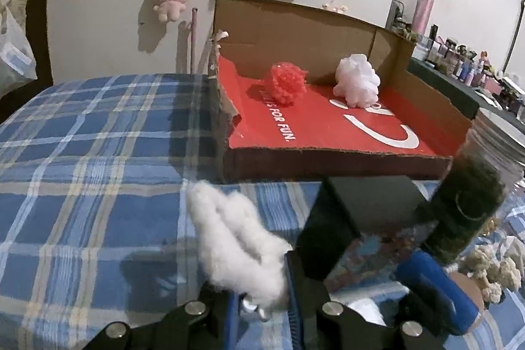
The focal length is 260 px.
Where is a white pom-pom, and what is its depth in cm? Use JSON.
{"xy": [356, 81], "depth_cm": 36.5}
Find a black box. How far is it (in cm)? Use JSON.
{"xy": [352, 221], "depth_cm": 11.8}
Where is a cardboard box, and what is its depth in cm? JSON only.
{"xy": [305, 18], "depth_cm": 35.4}
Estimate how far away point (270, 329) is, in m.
0.135
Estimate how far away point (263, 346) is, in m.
0.126
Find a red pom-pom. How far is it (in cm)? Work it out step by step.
Pixel: (288, 83)
Edge pixels: (268, 75), (305, 94)
Size in the image = √((305 − 268)² + (94 − 75)²) = 42 px
Real size ≈ 5.4 cm
Distance from the camera = focal length × real size / size in the image = 260 × 5.4 / 42 = 33.4 cm
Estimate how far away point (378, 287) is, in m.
0.163
